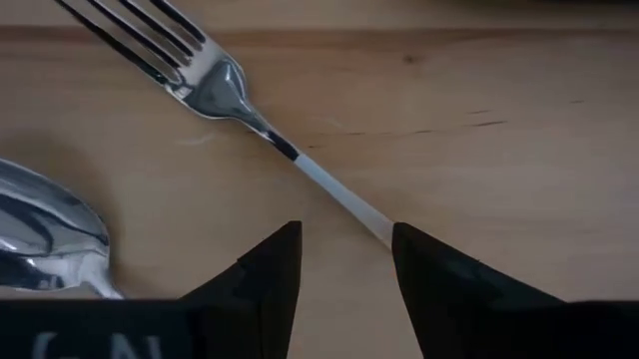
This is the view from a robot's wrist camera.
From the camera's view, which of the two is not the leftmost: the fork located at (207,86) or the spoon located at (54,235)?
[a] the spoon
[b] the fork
b
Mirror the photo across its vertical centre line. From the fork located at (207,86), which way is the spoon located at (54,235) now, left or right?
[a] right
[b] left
a
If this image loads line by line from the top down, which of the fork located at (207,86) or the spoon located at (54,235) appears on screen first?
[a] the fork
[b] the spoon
a
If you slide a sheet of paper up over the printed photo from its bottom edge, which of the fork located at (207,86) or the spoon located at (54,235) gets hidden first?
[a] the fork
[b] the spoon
b
